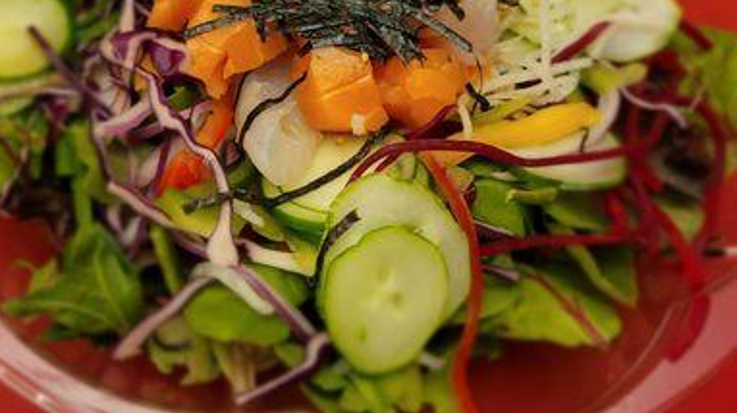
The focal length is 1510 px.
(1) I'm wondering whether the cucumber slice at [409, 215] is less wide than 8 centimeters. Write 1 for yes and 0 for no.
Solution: 1
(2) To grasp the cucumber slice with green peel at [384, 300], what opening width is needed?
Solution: approximately 3.5 centimeters
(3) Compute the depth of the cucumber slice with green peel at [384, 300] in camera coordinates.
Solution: approximately 35.5 centimeters
